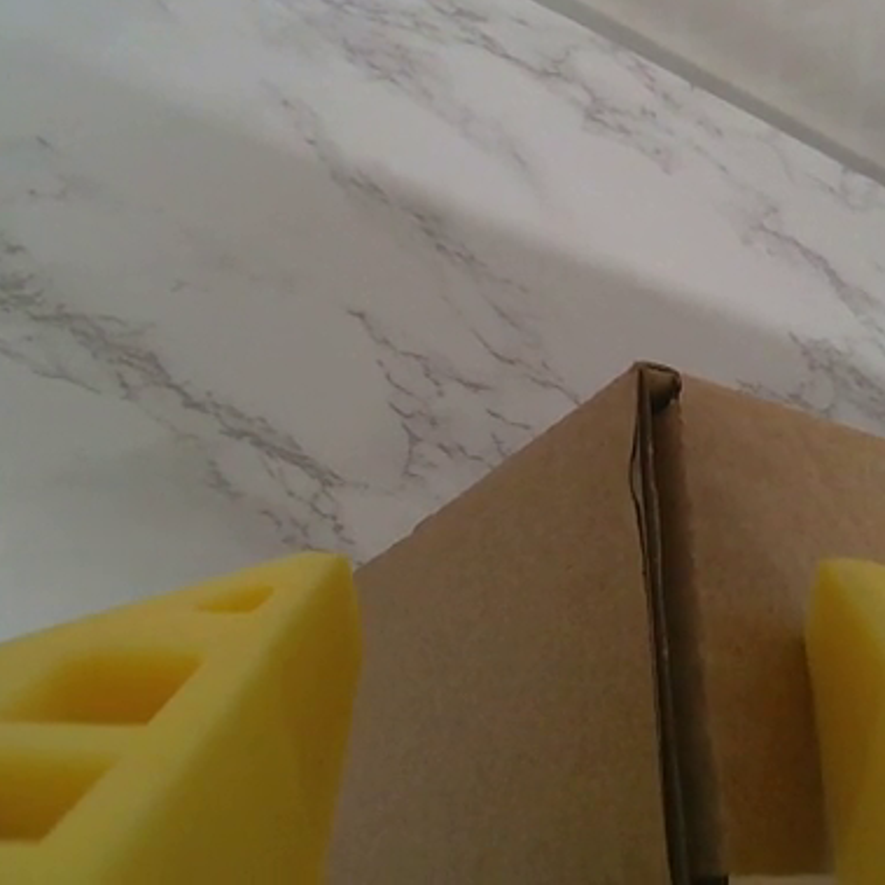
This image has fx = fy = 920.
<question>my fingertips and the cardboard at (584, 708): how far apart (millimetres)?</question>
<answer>11 mm</answer>
